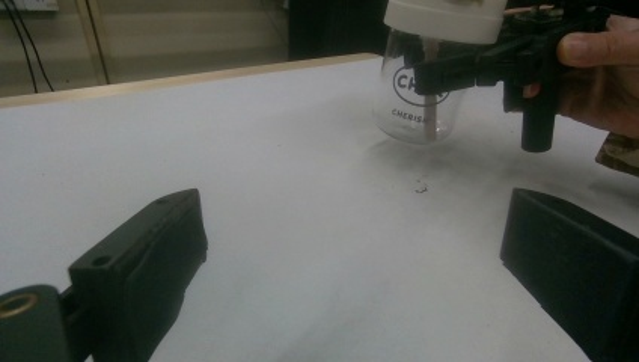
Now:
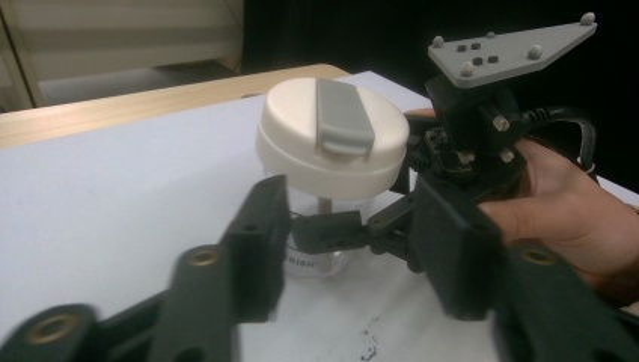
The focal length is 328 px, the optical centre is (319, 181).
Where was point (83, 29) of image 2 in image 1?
[157, 54]
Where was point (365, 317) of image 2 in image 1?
[417, 175]
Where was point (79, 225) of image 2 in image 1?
[208, 125]
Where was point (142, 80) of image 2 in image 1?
hidden
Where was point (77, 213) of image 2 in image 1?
[205, 120]
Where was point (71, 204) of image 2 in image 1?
[200, 116]
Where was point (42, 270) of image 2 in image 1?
[193, 143]
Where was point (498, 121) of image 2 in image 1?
out of view
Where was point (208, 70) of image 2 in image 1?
hidden
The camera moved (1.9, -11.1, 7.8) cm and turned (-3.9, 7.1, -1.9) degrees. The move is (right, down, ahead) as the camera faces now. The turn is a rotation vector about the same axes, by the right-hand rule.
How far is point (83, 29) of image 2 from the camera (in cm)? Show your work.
Same point in image 1: (157, 54)
Lens distortion: small
Corrected for the turn = (157, 54) rotated by (3.9, -7.1, 1.9) degrees = (102, 10)
Disparity in x = 102 − 83 = 19 px
Pixels from centre = 102 − 319 = -217 px
Depth = (focal length × move right − pixels from centre × move ahead) ÷ disparity = (328 × 1.9 − (-217) × 7.8) ÷ 19 = (623.2 − (-1692.6)) ÷ 19 = 2315.8 ÷ 19 = 121.9 cm
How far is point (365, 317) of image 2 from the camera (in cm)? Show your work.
Same point in image 1: (417, 175)
Lens distortion: small
Corrected for the turn = (417, 175) rotated by (3.9, -7.1, 1.9) degrees = (375, 156)
Disparity in y = 156 − 317 = -161 px
Pixels from centre = 156 − 181 = -25 px
Depth = (focal length × move down − pixels from centre × move ahead) ÷ disparity = (328 × (-11.1) − (-25) × 7.8) ÷ (-161) = (-3640.8 − (-195)) ÷ (-161) = -3445.8 ÷ (-161) = 21.4 cm
